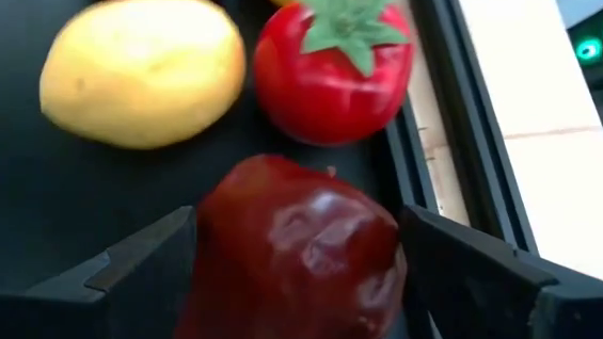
1. I'm teleoperating. How do I nudge the gripper in its own frame to get to the red tomato seen at (334, 60) in centimeters? Reply in plain English.
1.4 centimeters right, 4.5 centimeters up and 4.5 centimeters forward in the gripper frame.
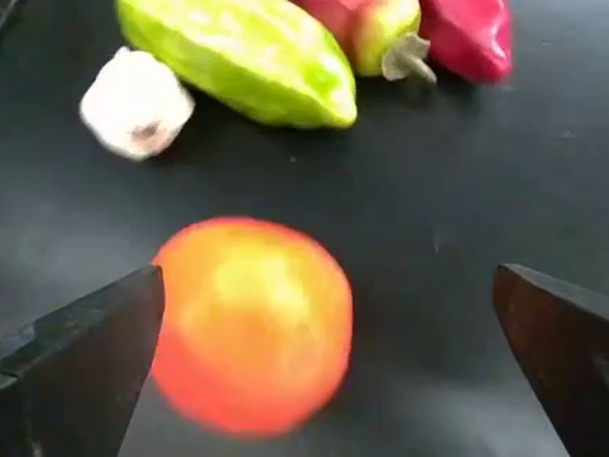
2. I'm teleoperating. How do I nudge the gripper in its own frame to get to the white garlic in centimeters? Reply in plain English.
7.6 centimeters left, 3.1 centimeters up and 9.5 centimeters forward in the gripper frame.
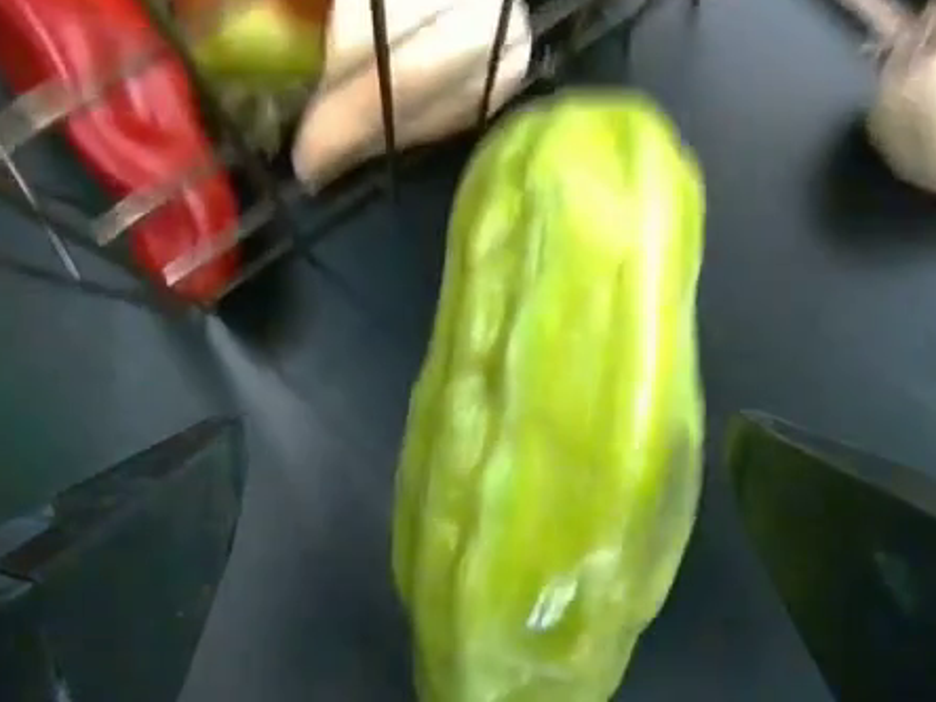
3. I'm teleoperating. How do I nudge the gripper in its own frame to get to the green cucumber in centimeters? Reply in plain English.
0.8 centimeters right, 0.9 centimeters up and 0.3 centimeters back in the gripper frame.
